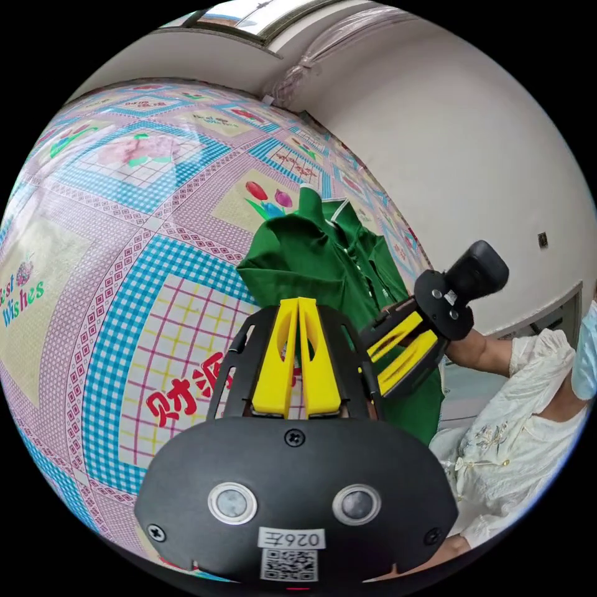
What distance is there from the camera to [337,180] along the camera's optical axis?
26.32 inches

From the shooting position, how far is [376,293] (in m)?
0.423

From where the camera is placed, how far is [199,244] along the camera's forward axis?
193 mm

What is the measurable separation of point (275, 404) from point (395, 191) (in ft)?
5.576

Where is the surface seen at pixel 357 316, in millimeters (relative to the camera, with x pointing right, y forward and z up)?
(113, 341, -23)

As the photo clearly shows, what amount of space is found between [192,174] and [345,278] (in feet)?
1.145

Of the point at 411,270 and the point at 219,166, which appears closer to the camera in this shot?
the point at 219,166

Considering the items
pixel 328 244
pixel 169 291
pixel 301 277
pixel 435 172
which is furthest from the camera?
pixel 435 172

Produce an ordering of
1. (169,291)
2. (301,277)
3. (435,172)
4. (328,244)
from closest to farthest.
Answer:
(169,291) < (301,277) < (328,244) < (435,172)

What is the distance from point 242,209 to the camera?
0.257 m

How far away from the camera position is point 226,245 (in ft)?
0.721

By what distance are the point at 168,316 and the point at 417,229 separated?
170.7cm

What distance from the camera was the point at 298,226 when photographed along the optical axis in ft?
0.956

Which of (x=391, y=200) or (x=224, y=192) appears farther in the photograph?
(x=391, y=200)

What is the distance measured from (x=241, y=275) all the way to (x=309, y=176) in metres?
0.494

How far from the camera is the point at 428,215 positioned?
1.114 meters

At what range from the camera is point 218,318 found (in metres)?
0.181

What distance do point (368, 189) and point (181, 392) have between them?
138.0 centimetres

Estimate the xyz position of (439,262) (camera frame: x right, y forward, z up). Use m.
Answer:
(1.243, 1.259, 0.384)

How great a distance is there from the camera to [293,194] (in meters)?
0.376

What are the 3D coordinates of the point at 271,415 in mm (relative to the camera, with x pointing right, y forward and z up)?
(-12, 62, -44)

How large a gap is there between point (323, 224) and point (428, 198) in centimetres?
138.2

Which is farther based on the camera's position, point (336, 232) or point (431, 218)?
point (431, 218)
